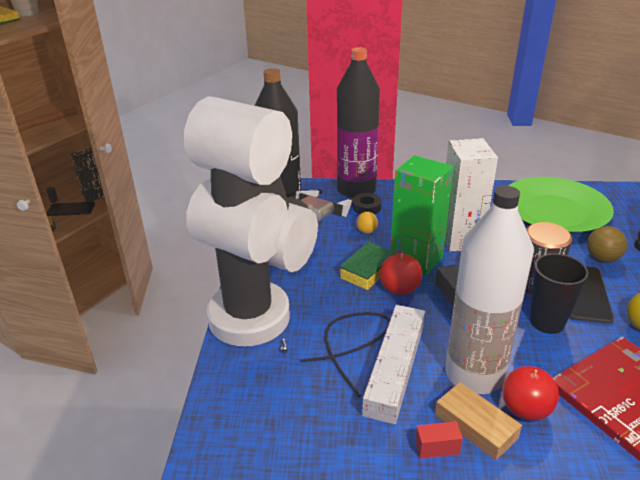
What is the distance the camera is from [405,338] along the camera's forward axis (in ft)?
3.018

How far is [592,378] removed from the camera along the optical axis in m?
0.877

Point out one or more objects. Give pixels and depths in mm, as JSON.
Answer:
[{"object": "sponge", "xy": [365, 265], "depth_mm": 1085}]

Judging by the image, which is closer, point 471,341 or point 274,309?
point 471,341

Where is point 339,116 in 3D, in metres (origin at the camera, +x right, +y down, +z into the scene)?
(0.040, -0.253, 1.249)

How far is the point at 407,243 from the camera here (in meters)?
1.090

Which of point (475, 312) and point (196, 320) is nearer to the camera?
point (475, 312)

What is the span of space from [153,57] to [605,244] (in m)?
3.200

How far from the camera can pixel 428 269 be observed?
110.1cm

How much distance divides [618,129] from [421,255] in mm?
2635

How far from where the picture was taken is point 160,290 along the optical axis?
2.255m

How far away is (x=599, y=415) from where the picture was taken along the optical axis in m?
0.823

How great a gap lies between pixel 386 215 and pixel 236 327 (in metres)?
0.460

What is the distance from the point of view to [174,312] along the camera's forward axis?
215.3cm

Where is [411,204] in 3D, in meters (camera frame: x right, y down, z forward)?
(0.157, -0.061, 1.042)

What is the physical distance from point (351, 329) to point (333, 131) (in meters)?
1.627

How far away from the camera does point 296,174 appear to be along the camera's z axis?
47.09 inches

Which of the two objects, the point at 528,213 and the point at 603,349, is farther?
the point at 528,213
